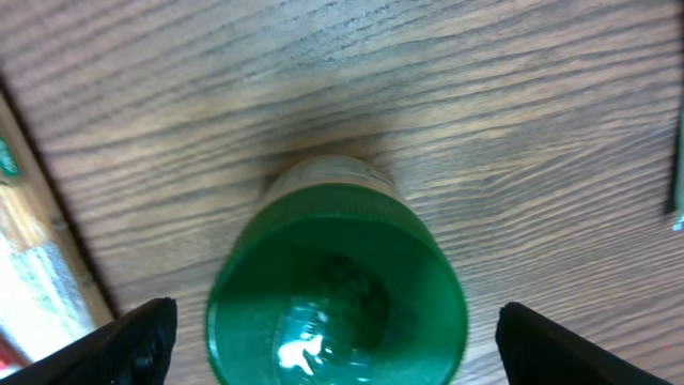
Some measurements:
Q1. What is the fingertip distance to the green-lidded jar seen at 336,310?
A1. 19mm

